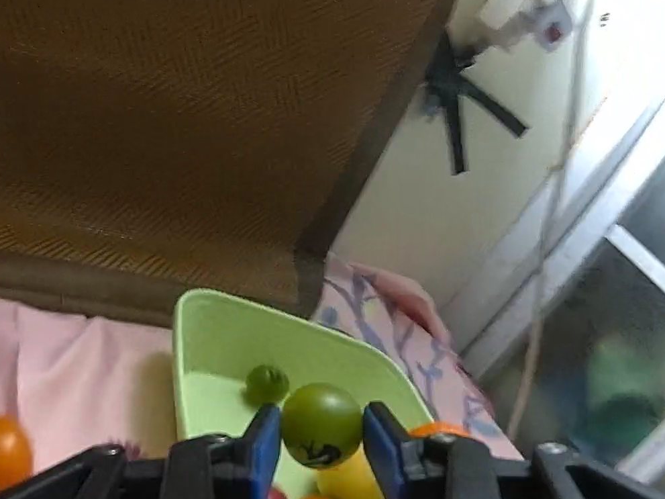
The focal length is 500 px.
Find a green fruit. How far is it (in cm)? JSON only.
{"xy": [322, 425], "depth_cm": 13.8}
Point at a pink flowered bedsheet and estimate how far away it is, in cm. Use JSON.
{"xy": [62, 348], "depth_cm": 24.3}
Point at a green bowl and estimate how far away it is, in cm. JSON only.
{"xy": [209, 334], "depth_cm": 29.8}
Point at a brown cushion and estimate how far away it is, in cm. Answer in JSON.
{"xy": [156, 72], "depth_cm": 28.2}
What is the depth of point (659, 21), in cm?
45.7
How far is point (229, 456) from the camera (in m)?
0.10
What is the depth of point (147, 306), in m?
0.32
